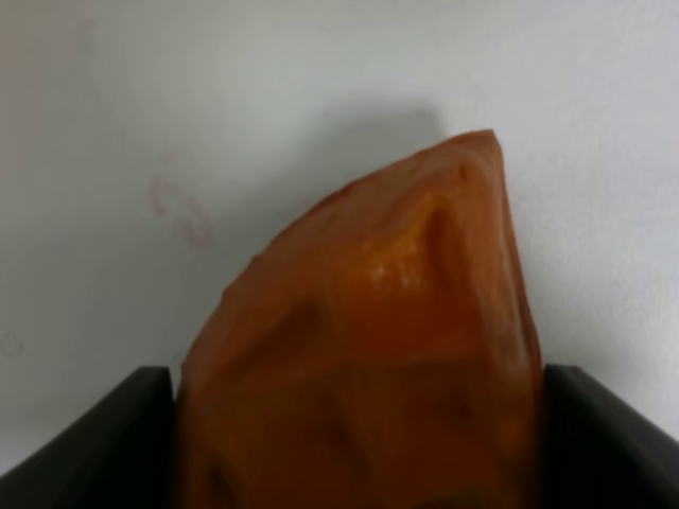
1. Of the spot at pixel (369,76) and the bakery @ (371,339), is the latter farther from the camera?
no
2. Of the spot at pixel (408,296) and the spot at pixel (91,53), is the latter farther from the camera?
yes
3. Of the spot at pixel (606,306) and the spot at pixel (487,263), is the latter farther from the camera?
no
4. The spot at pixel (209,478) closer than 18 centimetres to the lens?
yes
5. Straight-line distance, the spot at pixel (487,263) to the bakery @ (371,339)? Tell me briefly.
The distance is about 2.1 centimetres.
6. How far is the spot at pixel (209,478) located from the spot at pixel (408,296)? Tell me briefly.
About 3.8 centimetres apart.
